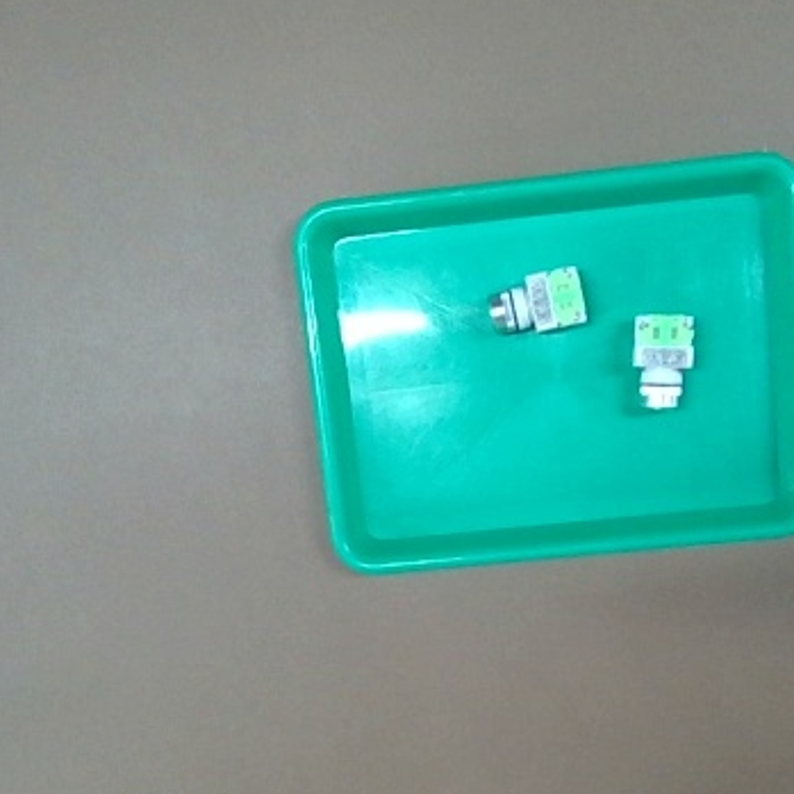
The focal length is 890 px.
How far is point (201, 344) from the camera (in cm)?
61.8
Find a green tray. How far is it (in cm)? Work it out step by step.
Position in the image: (444, 474)
Edges: (547, 179), (586, 554)
Apparent span = sqrt((586 - 547)^2 + (554 - 179)^2) = 377 px
Physical span: about 25.1 cm
Depth = focal length * physical span / apparent span = 890 * 25.1 / 377 = 59.3 cm
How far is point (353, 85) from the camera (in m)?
0.59
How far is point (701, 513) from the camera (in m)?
0.62
